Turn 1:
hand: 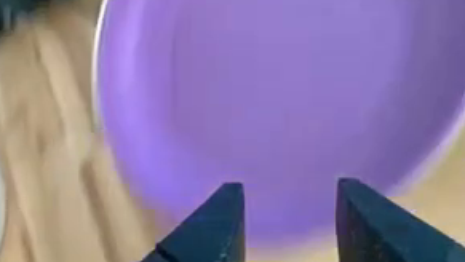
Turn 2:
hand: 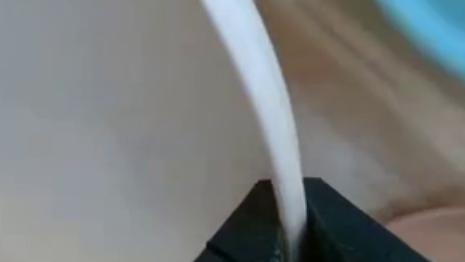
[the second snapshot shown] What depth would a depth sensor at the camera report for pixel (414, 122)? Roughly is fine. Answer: ~32 centimetres.
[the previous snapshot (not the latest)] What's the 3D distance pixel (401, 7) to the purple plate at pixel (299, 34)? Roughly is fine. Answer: ~5 centimetres.
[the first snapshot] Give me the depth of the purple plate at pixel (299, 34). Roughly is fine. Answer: ~25 centimetres.
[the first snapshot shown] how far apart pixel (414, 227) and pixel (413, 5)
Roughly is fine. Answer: ~16 centimetres.
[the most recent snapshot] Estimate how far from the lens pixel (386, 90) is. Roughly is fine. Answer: ~32 centimetres.
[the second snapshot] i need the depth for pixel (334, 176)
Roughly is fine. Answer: ~34 centimetres.
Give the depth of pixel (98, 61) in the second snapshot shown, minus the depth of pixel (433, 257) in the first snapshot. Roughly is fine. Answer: 6 centimetres.
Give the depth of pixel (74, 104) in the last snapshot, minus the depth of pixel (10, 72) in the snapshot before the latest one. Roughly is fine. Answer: -47 centimetres.
